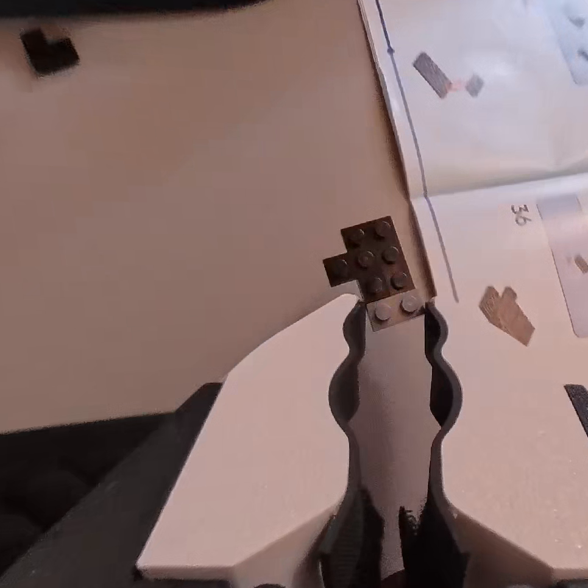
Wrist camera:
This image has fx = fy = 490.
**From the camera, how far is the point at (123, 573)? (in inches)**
2.6 inches

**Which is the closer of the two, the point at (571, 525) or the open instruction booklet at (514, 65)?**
The point at (571, 525)

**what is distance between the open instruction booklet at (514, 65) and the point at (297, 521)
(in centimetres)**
20.9 centimetres

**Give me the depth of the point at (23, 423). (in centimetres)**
17.8 centimetres

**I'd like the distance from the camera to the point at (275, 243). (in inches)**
7.4 inches

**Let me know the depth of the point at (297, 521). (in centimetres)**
6.8 centimetres

